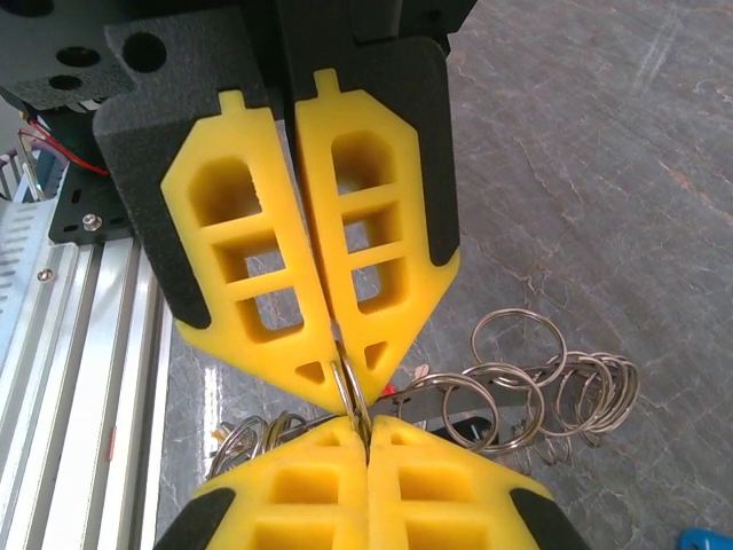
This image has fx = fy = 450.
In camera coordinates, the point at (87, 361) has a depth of 0.287 metres.
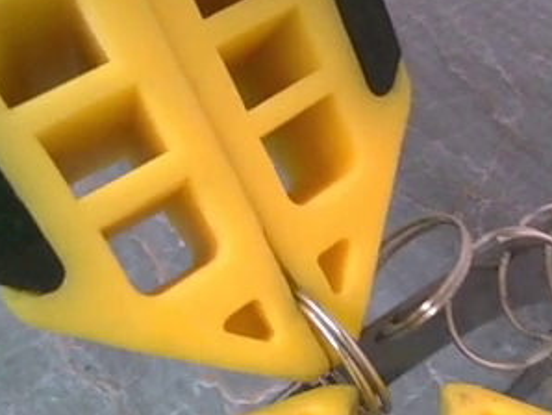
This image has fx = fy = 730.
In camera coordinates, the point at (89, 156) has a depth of 0.084 metres.
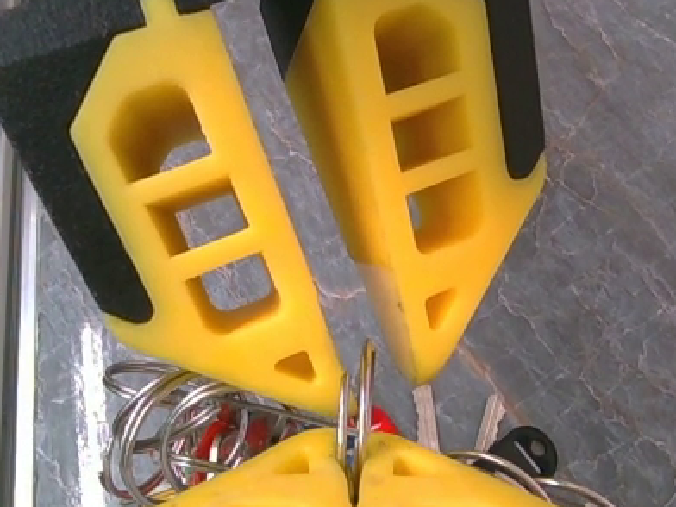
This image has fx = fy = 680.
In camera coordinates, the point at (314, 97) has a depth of 0.110 metres.
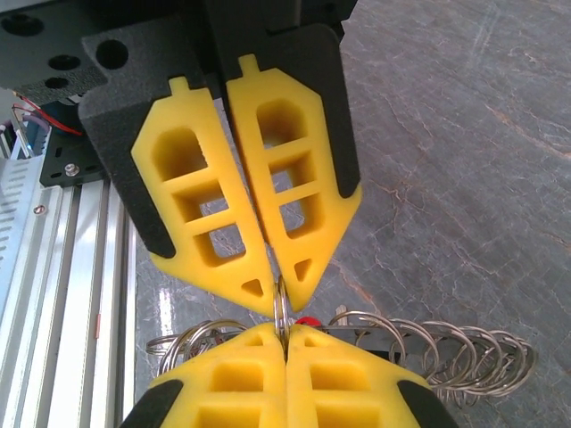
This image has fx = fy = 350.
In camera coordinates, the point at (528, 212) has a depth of 0.303 metres.
